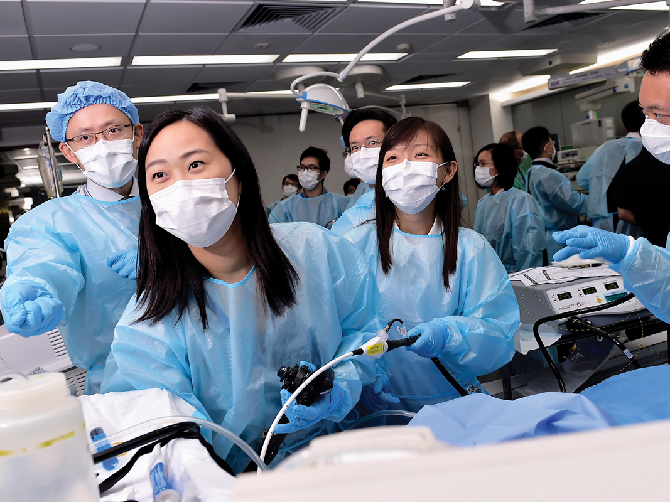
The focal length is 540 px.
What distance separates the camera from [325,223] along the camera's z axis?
4.96 m

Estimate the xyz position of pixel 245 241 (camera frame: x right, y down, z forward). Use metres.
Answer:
(-0.21, -0.02, 1.30)

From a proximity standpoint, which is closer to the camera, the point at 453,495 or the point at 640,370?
the point at 453,495

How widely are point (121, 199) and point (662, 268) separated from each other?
5.30 ft

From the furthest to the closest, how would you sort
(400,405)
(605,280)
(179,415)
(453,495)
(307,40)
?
(307,40)
(605,280)
(400,405)
(179,415)
(453,495)

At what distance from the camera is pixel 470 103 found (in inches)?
360

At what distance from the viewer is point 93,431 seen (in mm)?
983

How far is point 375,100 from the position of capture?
7.86 m

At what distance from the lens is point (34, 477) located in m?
0.56

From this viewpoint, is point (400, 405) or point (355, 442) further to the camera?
point (400, 405)

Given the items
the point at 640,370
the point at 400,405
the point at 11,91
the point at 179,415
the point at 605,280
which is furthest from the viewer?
the point at 11,91

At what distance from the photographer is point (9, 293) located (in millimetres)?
1374

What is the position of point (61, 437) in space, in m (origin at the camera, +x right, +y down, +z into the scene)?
(-0.27, 0.19, 0.56)

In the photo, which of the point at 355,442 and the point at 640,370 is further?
the point at 640,370

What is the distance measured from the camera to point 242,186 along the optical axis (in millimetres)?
1312

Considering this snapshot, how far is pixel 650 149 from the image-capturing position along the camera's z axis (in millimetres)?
1422

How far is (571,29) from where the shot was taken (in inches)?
203

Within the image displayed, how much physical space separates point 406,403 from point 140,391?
91cm

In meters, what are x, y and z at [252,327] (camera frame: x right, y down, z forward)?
(-0.19, 0.17, 1.23)

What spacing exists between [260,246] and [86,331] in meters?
0.81

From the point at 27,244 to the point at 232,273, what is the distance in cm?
78

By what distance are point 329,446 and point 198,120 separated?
38.7 inches

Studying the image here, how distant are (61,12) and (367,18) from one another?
2.13 meters
